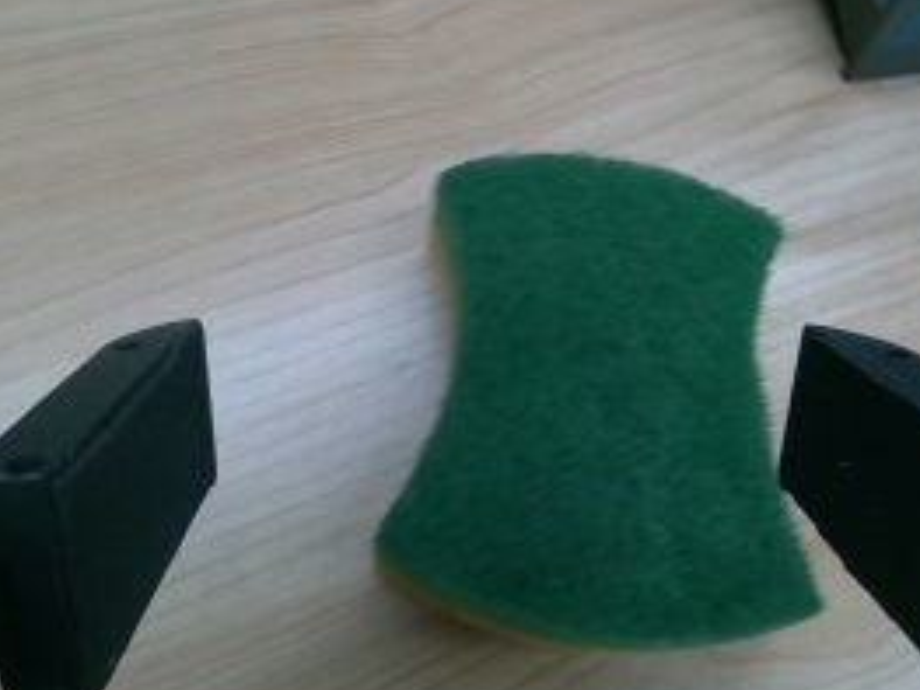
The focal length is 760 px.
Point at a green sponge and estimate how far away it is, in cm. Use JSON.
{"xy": [589, 523], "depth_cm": 13.2}
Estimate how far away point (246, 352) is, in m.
0.177
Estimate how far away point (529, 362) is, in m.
0.145
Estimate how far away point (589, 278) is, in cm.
15.4
